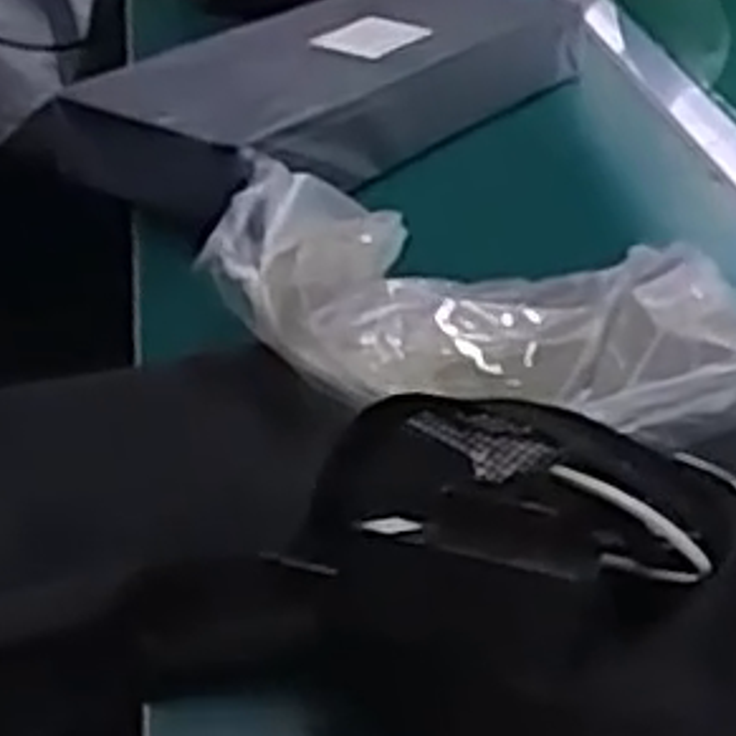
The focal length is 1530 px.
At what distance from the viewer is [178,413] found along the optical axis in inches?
23.26

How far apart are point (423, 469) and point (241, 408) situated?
100 mm

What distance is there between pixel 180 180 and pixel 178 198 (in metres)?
0.01

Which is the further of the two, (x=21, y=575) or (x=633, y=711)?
(x=21, y=575)

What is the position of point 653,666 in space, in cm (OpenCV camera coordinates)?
(8.6, 9.0, 46.6)

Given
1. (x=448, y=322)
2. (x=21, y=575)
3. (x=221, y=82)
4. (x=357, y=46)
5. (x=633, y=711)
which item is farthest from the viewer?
(x=357, y=46)

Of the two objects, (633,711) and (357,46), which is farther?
(357,46)

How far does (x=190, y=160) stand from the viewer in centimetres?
80.6

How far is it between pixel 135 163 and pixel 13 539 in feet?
1.18

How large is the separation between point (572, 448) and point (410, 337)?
14.8 centimetres

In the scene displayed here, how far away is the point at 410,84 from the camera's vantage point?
0.91 metres

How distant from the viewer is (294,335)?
0.61 m

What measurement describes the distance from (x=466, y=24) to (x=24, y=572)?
1.920ft

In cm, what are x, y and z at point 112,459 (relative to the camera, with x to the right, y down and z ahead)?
(-9.3, 3.3, 56.7)

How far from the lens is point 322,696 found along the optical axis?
0.49 metres

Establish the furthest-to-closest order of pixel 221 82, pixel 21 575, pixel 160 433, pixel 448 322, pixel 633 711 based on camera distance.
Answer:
pixel 221 82 > pixel 448 322 > pixel 160 433 > pixel 21 575 > pixel 633 711

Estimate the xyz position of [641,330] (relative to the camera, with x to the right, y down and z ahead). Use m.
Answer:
(0.116, -0.016, 0.650)

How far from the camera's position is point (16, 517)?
0.53 metres

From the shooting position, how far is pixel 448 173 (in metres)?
0.93

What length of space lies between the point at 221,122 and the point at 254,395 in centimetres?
23.1

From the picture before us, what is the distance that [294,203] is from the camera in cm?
66.2

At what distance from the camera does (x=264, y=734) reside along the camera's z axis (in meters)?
0.49
